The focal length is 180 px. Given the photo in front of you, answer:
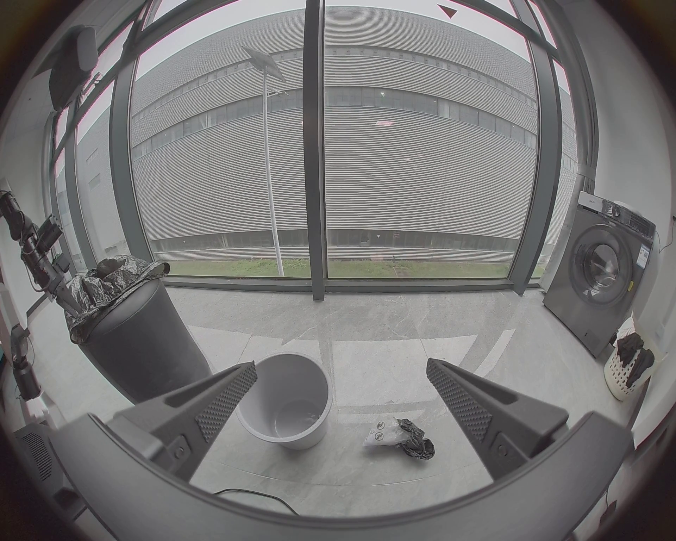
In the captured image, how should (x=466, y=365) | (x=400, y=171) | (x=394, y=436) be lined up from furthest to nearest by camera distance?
1. (x=400, y=171)
2. (x=466, y=365)
3. (x=394, y=436)

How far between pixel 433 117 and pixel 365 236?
43.1 centimetres

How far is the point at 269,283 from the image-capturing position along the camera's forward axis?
24.45 inches

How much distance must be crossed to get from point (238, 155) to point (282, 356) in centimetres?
56.8

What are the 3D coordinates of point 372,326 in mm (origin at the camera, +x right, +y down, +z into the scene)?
(96, 151, 481)

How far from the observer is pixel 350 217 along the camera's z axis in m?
0.553

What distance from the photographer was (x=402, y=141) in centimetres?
44.1

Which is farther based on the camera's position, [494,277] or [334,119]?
[494,277]

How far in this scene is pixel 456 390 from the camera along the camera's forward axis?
0.204 feet

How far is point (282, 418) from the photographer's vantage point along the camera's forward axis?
0.275 meters

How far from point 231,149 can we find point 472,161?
76.1 cm

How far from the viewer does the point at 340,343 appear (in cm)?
44.0

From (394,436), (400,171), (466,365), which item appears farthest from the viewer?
(400,171)

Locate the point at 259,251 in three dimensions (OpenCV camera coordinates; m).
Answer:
(-0.273, -0.070, 0.605)

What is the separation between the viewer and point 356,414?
0.966ft

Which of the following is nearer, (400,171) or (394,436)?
(394,436)

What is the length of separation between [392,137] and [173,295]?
38.46 inches

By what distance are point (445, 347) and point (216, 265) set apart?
81.6 centimetres

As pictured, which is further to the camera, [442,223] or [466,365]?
[442,223]

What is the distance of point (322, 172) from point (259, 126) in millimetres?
240

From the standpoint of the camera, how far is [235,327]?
484 mm

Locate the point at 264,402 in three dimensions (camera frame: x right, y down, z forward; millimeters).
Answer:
(-127, 229, 264)

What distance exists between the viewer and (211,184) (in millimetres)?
496
